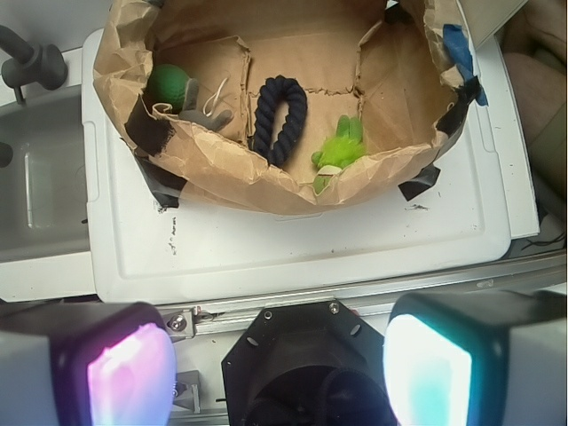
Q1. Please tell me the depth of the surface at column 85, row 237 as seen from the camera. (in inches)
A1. 11.8 inches, roughly.

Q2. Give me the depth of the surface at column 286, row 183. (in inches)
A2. Approximately 5.9 inches.

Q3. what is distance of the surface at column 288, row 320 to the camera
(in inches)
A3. It's roughly 10.3 inches from the lens.

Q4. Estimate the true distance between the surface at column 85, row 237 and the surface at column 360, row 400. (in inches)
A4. Roughly 11.6 inches.

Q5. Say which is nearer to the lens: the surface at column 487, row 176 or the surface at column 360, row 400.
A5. It looks like the surface at column 360, row 400 is nearer.

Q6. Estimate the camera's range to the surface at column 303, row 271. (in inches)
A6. Looks like 10.7 inches.

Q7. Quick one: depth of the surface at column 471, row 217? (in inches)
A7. The surface at column 471, row 217 sits about 10.7 inches away.

